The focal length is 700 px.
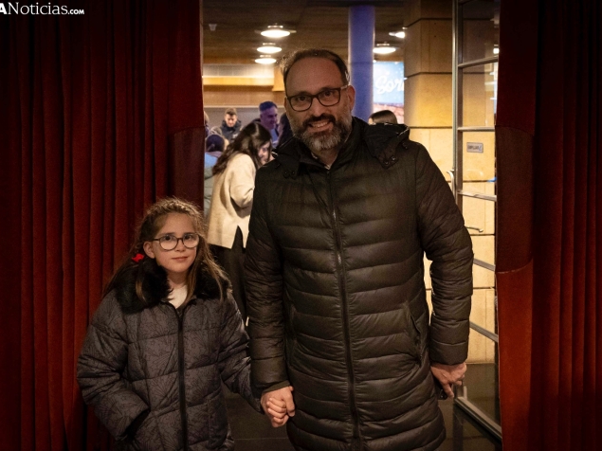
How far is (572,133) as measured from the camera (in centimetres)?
286

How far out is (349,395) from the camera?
1.99 meters

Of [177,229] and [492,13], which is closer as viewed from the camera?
[177,229]

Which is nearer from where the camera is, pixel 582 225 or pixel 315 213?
pixel 315 213

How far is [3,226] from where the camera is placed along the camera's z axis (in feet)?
9.32

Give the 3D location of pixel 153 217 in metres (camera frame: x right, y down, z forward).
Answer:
(-0.50, -0.03, 2.39)

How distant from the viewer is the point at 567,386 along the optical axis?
297cm

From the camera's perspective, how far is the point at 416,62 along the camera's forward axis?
4.69m

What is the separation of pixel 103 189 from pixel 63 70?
0.49 meters

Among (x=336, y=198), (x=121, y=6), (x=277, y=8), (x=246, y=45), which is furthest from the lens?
(x=246, y=45)

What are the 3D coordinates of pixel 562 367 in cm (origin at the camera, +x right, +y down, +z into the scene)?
(110, 59, 296)

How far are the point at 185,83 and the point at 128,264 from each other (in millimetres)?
816

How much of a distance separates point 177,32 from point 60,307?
1215mm

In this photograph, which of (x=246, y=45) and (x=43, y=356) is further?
(x=246, y=45)

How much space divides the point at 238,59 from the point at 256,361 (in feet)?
34.7

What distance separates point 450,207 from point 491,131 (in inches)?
65.4

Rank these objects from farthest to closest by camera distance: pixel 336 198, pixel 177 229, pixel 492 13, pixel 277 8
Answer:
pixel 277 8, pixel 492 13, pixel 177 229, pixel 336 198

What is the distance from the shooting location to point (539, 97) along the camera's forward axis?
2.87m

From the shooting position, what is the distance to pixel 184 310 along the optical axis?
7.60 ft

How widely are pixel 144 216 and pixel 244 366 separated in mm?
664

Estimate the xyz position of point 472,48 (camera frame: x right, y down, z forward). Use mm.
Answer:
(885, -912, 3644)

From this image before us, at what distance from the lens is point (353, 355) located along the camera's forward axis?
1.97 meters

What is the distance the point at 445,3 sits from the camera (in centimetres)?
462
